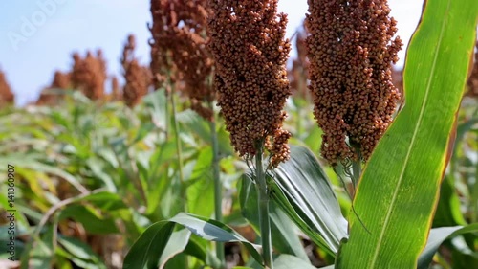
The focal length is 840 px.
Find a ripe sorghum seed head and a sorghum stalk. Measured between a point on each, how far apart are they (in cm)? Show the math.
Ripe sorghum seed head: at (134, 75), depth ~ 260.6 cm
Sorghum stalk: at (217, 185), depth ~ 174.1 cm
Gap across the image ~ 40.1 cm
Depth gap = 260.6 - 174.1 = 86.5 cm
Total distance = sqrt(gap across the image**2 + depth gap**2) = sqrt(40.1**2 + 86.5**2) = 95.3 cm
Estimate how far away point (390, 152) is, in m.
1.303
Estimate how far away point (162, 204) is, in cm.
188.2
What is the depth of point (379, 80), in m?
1.352
